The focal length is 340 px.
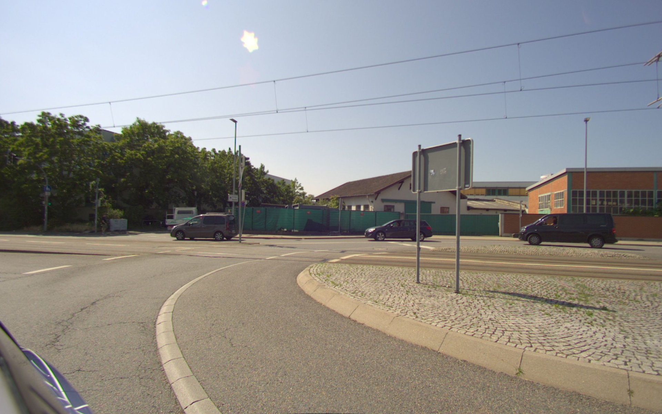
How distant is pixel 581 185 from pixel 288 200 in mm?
55137

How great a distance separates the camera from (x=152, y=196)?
36.1 meters

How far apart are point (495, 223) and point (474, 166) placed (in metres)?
26.7

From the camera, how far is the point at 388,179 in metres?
46.8

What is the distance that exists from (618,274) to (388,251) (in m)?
8.57

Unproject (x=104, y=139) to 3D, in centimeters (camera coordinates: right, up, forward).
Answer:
(-2459, 715, 3828)

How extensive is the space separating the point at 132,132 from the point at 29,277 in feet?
105

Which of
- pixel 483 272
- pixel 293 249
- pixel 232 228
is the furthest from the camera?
pixel 232 228

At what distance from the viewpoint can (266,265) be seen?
11385 millimetres

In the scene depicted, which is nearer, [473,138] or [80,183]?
[473,138]

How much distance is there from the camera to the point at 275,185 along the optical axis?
7281 cm

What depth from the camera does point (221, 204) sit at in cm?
4918

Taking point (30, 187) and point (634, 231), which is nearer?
point (634, 231)

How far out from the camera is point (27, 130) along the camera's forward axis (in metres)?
35.3

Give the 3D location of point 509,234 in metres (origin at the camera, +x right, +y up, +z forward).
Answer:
(15.26, -2.35, 28.67)

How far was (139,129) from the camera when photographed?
37677 mm

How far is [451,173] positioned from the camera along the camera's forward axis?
631cm

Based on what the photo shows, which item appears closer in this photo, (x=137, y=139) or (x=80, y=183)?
(x=80, y=183)

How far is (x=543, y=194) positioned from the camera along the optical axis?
36.1 m

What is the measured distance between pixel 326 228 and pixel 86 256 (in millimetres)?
17901

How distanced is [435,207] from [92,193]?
38.2m

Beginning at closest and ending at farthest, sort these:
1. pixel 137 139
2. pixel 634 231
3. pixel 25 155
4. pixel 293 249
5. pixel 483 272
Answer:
pixel 483 272, pixel 293 249, pixel 634 231, pixel 25 155, pixel 137 139

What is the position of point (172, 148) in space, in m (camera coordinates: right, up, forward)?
(-16.31, 5.96, 36.66)
